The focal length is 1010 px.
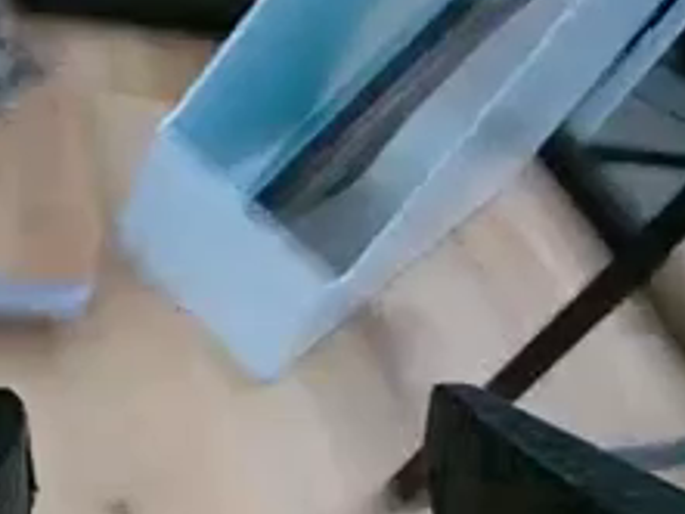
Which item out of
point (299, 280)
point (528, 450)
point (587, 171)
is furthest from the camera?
point (587, 171)

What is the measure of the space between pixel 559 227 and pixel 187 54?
0.223 m

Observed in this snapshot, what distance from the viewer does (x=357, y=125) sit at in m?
0.356

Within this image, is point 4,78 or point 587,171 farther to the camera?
point 587,171

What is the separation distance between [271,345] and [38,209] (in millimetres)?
101

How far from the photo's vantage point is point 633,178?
0.610 meters

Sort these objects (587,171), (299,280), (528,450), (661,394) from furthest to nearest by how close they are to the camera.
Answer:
(587,171), (661,394), (299,280), (528,450)

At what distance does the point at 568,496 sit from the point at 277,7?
304mm

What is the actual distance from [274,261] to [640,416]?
21.6 cm

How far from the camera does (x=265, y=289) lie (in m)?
0.370

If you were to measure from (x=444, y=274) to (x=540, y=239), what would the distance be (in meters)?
0.083

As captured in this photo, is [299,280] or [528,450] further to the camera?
[299,280]

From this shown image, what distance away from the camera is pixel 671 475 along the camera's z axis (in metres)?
0.475

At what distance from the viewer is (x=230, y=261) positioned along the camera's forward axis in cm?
37.3

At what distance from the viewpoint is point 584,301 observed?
1.026 feet

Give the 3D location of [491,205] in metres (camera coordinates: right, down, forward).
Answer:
(0.075, -0.027, 0.562)

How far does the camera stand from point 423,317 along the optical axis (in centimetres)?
46.8

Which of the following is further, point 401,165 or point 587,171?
point 587,171

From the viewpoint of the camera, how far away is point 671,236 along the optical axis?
0.291m

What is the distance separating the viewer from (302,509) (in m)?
0.362

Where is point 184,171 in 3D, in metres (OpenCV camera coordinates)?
(-0.059, -0.031, 0.366)

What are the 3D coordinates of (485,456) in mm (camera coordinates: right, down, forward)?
(12, 18, 95)

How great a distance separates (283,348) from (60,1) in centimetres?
23.2
